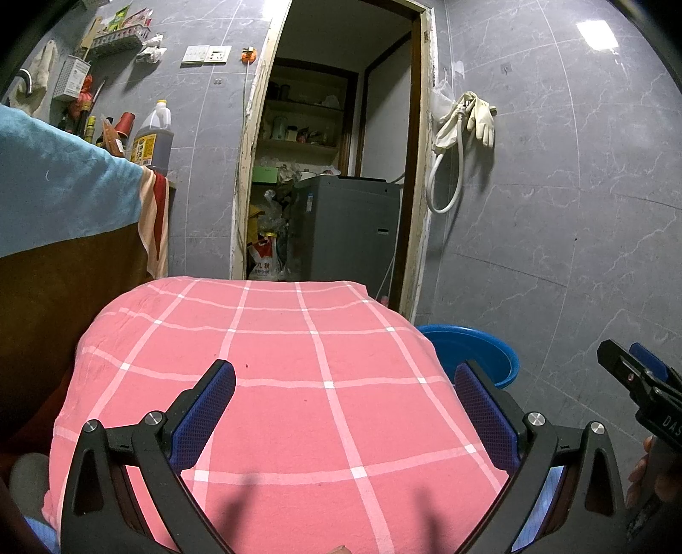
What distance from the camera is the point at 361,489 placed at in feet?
0.432

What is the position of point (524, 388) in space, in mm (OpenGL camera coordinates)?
(608, -340, -674)

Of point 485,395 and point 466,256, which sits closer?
point 485,395

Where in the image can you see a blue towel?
(55,191)

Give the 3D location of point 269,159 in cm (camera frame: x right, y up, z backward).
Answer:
(-58.9, 103.4, -187.2)

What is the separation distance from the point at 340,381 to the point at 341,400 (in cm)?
2.7

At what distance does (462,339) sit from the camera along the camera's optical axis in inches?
23.26

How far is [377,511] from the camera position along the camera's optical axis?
11.5cm

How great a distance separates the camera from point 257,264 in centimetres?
171.2

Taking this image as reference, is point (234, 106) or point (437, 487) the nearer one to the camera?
point (437, 487)

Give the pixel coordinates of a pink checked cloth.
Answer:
(273, 383)

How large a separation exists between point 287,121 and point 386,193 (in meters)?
1.212

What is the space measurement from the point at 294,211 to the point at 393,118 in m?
0.916

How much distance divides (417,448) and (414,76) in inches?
55.42

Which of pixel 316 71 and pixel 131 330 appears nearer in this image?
pixel 131 330

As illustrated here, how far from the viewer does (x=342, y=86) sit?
1.872m

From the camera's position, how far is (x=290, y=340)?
0.307 metres

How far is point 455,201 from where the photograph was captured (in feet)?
3.255

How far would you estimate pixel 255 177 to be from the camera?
5.751ft

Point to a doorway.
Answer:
(332, 170)
